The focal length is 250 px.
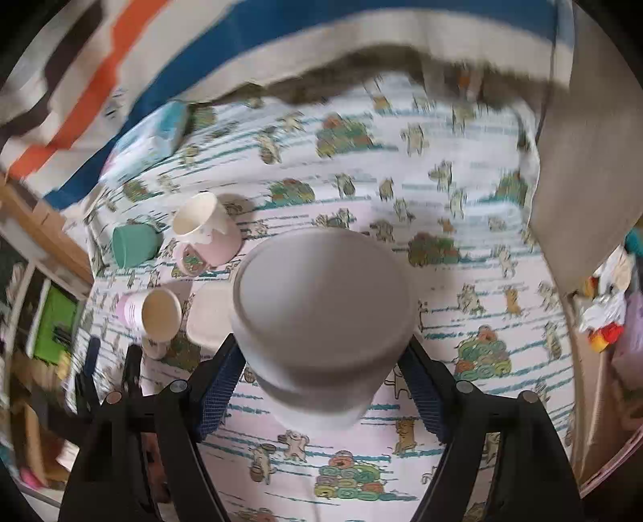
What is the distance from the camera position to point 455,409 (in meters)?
0.063

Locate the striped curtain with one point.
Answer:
(281, 40)

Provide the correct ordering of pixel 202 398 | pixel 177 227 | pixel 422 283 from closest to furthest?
pixel 202 398, pixel 422 283, pixel 177 227

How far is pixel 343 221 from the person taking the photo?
1.185 feet

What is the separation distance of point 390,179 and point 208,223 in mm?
270

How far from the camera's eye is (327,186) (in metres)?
0.377

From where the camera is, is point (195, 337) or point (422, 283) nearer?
point (195, 337)

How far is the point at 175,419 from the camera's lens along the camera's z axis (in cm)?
5.4

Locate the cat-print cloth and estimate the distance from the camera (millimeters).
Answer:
(462,225), 336 millimeters

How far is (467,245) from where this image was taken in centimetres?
30.0

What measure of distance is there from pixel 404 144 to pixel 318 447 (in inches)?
15.16

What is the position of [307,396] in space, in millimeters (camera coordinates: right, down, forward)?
(-6, 48, 86)

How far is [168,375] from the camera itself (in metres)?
0.289

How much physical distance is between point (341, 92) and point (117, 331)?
0.577 metres

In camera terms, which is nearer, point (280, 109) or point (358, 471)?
point (358, 471)

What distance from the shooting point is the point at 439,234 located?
32.5cm

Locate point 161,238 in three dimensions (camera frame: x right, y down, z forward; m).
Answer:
(-0.348, -0.070, 0.451)

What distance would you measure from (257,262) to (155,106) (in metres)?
0.437

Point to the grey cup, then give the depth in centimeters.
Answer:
(323, 309), 8.7 centimeters

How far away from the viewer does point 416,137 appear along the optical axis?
27.8cm
